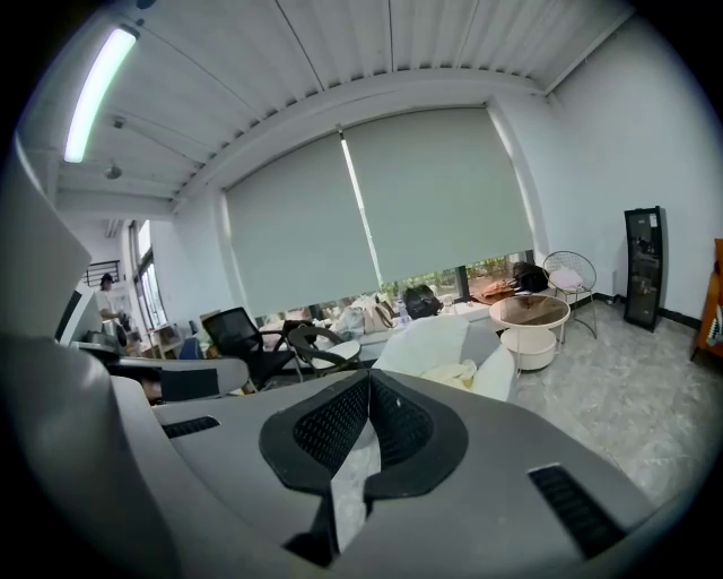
**Question:** Depth-wise, the cream garment located at <454, 372> or the point at <336, 321>: which comes first? Reply in plain English.
**Answer:** Of the point at <336, 321> and the cream garment located at <454, 372>, the one nearer the lens is the cream garment located at <454, 372>.

**Question:** Which is at less depth: the point at <424, 152> or the point at <215, 331>? Reply in plain English.
**Answer:** In the comparison between the point at <424, 152> and the point at <215, 331>, the closer to the camera is the point at <215, 331>.

**Question:** does the camera sit more than 3 metres from the point at <388, 283>
Answer yes or no.
**Answer:** No.

**Question:** What is the distance between the camera and the point at <517, 247>? Roughly is fine. Reply in plain English.
**Answer:** The image puts the point at <517, 247> at a depth of 1.4 metres.

**Question:** Give the depth of the point at <421, 239> relative to the camera. Roughly is fine. Reply in plain English.
**Answer:** The distance from the camera to the point at <421, 239> is 1.5 metres.

**Question:** Depth to the point at <273, 238>, please. Roughly is fine. Reply in plain English.
**Answer:** Relative to the camera, the point at <273, 238> sits at a depth of 1.7 metres.

**Question:** The cream garment located at <454, 372> is how far from the point at <421, 239>? Roughly is fine. Reply in plain English.
**Answer:** The straight-line distance between the point at <421, 239> and the cream garment located at <454, 372> is 1.2 metres.

